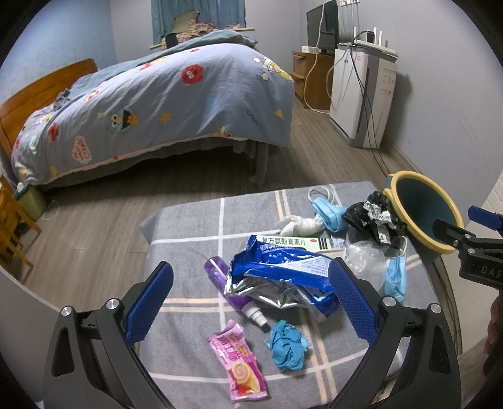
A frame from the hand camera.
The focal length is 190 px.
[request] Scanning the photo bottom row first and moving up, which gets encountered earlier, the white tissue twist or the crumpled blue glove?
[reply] the crumpled blue glove
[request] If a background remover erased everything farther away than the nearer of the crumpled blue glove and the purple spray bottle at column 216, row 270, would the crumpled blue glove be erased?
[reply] no
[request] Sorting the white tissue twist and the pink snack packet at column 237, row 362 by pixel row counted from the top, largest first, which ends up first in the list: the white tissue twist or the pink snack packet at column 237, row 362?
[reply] the pink snack packet
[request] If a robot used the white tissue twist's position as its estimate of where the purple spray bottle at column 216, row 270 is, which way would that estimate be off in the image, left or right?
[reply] right
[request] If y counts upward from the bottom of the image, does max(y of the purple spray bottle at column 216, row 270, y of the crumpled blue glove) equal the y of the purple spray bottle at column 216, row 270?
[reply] yes
